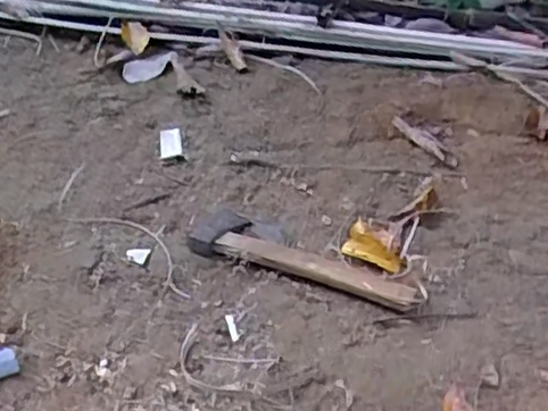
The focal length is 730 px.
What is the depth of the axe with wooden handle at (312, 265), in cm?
84.6
